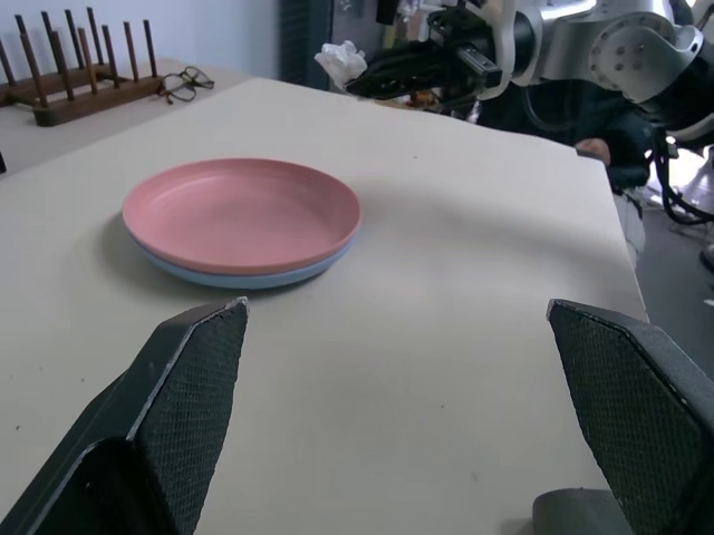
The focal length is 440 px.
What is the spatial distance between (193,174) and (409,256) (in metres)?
0.23

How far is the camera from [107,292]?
1.013ft

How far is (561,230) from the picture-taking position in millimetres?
452

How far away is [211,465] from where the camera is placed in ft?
0.26

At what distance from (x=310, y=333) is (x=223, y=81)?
0.62 m

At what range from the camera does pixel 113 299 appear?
0.998 feet

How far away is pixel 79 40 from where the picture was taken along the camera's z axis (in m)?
0.69

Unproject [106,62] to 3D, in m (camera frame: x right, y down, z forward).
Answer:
(-0.422, -0.349, 0.736)

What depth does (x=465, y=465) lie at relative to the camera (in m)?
0.23

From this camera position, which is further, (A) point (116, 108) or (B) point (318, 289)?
(A) point (116, 108)

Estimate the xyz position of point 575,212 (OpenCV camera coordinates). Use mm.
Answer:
(244, -63, 490)

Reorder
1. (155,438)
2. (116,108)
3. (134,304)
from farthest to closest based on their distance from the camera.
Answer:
(116,108) > (134,304) > (155,438)

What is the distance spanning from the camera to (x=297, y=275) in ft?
1.08

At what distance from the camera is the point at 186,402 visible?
70 mm

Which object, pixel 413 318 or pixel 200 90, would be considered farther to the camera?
pixel 200 90

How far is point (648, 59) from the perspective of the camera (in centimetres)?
31.8

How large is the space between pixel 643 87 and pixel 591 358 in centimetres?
34.0

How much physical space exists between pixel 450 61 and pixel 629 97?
15.0 cm

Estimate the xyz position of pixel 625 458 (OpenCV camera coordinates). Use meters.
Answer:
(0.045, 0.032, 0.073)

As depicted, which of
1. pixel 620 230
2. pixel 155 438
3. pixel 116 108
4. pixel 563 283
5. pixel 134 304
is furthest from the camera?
pixel 116 108

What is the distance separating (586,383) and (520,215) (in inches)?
16.08

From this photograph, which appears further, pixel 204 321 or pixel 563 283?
pixel 563 283
